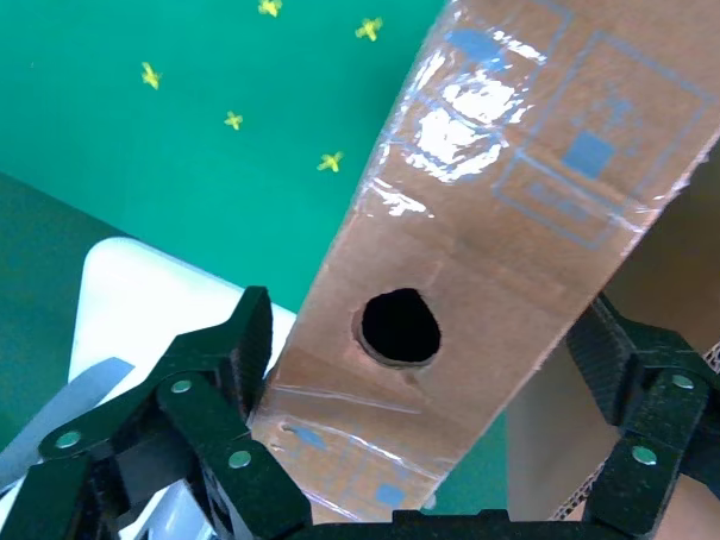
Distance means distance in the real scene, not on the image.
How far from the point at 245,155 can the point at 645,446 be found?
32.4 cm

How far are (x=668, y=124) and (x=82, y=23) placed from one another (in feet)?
1.20

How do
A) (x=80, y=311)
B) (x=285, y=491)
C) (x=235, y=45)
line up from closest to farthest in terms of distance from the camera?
(x=285, y=491)
(x=235, y=45)
(x=80, y=311)

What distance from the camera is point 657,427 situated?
90 millimetres

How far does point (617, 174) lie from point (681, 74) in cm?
2.0

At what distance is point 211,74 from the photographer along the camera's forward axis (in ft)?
1.11

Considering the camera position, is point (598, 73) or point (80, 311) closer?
point (598, 73)

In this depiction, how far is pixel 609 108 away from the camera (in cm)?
9.4

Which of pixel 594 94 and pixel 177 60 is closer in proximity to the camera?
pixel 594 94

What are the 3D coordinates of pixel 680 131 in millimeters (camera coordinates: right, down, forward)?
(60, -26, 93)

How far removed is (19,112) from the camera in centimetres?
38.7

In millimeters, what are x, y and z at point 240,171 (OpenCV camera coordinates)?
(-83, -69, 370)

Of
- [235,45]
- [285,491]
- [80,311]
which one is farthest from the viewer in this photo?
[80,311]

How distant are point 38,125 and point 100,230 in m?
0.09

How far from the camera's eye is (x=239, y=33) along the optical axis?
0.32 m

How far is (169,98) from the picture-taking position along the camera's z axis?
35.4 centimetres

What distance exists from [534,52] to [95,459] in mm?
106

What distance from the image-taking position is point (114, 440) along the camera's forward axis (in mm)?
95

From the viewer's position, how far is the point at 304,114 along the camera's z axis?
33.8 cm

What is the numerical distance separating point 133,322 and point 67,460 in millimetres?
397

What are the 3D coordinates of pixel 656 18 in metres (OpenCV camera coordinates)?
(0.051, -0.044, 0.087)

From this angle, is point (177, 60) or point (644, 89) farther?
point (177, 60)

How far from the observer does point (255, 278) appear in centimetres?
41.5
